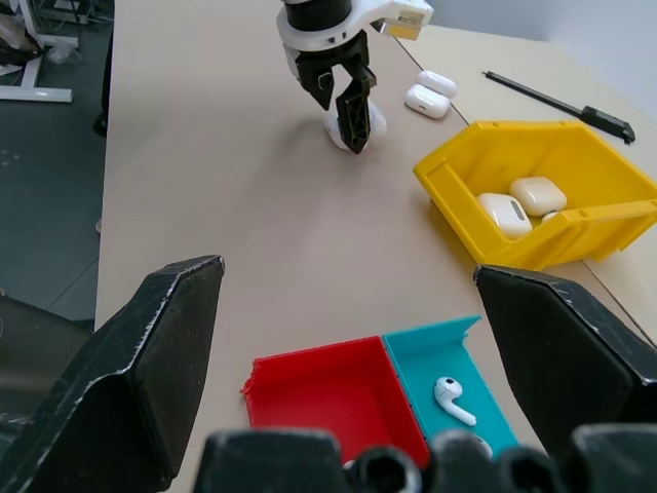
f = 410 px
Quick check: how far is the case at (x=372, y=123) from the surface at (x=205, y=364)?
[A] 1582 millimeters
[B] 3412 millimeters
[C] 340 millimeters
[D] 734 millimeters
[C] 340 millimeters
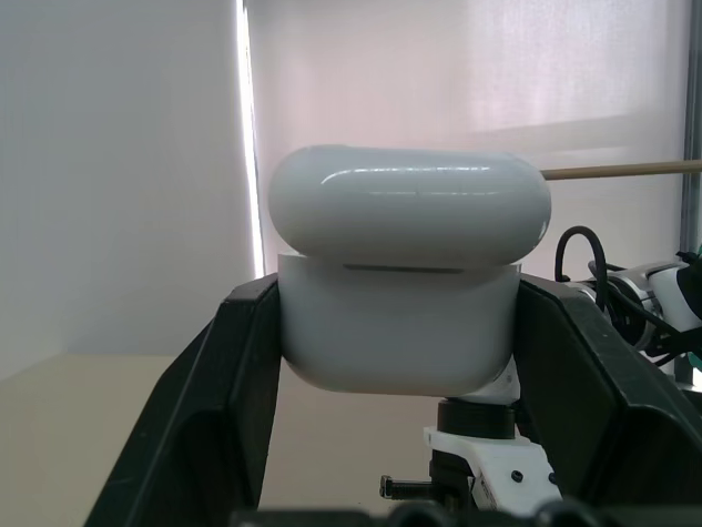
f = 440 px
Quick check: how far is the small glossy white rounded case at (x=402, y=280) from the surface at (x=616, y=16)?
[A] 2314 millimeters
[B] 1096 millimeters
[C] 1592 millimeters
[B] 1096 millimeters
